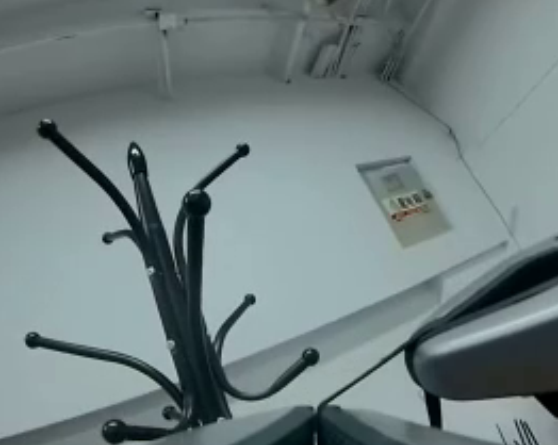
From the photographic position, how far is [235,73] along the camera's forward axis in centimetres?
198.1

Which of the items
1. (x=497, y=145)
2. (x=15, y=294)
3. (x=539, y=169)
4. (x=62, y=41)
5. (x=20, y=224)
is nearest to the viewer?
(x=15, y=294)

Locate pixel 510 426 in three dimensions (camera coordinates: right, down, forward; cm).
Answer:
(121.6, 107.8, 125.9)

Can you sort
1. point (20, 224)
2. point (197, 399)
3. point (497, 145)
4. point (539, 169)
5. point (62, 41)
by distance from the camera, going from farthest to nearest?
1. point (497, 145)
2. point (539, 169)
3. point (62, 41)
4. point (20, 224)
5. point (197, 399)

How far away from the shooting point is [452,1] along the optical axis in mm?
1792

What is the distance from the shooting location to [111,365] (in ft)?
3.466

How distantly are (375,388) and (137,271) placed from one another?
115.3 centimetres

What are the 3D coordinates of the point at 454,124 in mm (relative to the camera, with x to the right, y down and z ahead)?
(1244, -728, 2090)

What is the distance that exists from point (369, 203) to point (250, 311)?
2.824 feet

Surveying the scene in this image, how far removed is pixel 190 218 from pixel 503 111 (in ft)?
7.270

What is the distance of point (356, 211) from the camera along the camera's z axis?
161.9cm

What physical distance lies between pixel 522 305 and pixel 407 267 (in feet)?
5.080

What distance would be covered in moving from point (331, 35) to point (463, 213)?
1421 millimetres

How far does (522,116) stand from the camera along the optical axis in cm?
161.7

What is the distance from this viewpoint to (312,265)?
141.3 cm

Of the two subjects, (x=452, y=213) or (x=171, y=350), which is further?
(x=452, y=213)

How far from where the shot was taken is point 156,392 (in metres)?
1.137

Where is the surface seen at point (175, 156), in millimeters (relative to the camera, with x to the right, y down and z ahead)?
(-509, -328, 1565)

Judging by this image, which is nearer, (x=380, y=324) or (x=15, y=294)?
(x=15, y=294)

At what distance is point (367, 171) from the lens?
1.806 m

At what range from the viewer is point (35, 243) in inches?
48.06

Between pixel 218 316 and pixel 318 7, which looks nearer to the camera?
pixel 218 316

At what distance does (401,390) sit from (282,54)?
6.638 feet
